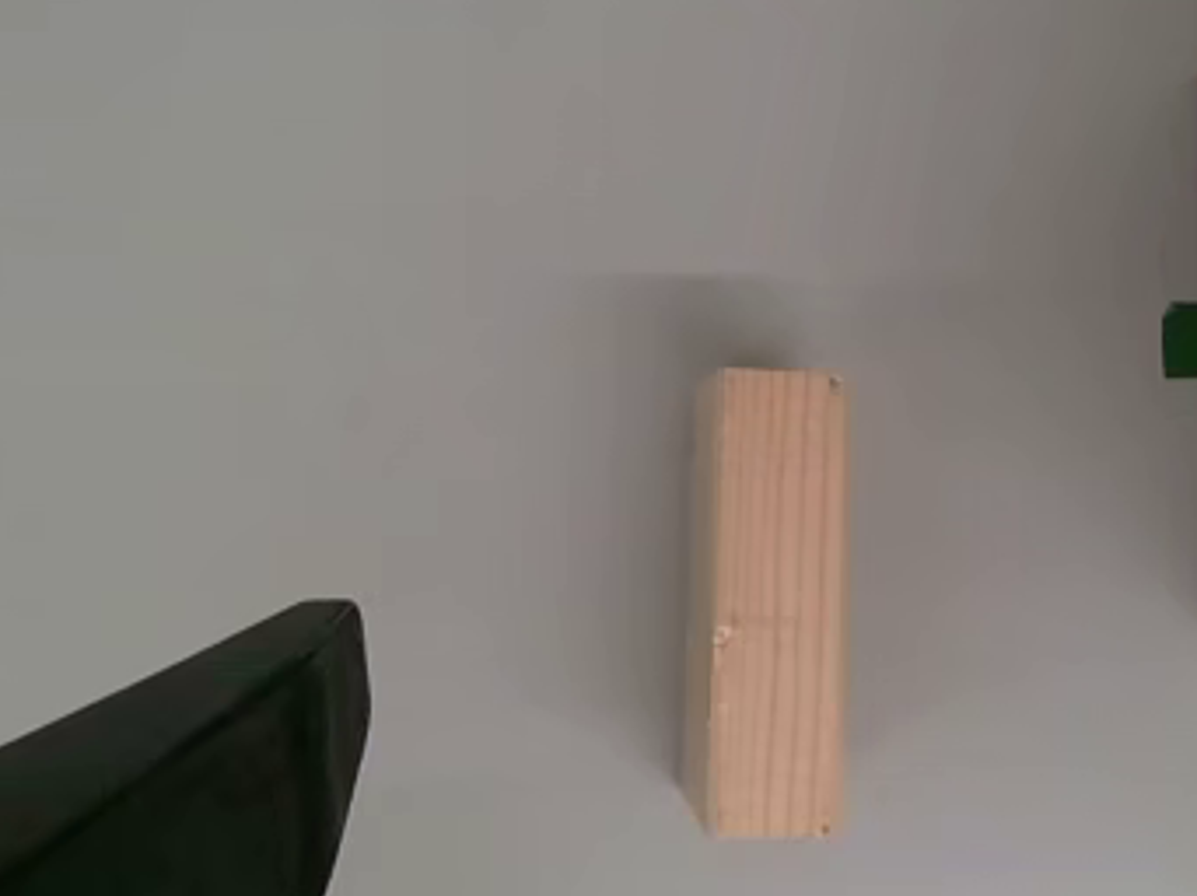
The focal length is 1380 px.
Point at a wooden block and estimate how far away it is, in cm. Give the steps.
Location: (768, 649)
Edge pixels: (766, 372), (766, 834)
Apparent size = 834 - 372 = 462 px
Real size ≈ 12.2 cm
Distance = focal length × real size / apparent size = 1380 × 12.2 / 462 = 36.4 cm
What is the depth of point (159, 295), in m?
0.408
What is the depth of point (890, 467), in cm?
43.6
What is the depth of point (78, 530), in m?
0.401
